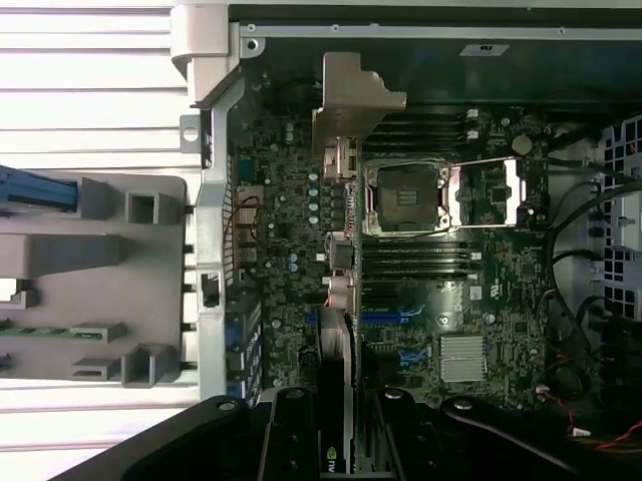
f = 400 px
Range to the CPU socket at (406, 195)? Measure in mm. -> 383mm.
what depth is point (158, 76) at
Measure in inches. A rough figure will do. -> 16in.
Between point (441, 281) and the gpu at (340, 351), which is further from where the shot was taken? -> Point (441, 281).
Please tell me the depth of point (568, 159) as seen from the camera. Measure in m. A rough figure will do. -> 0.41m.
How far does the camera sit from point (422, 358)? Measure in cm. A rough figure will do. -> 39cm.
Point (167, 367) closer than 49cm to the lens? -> Yes.
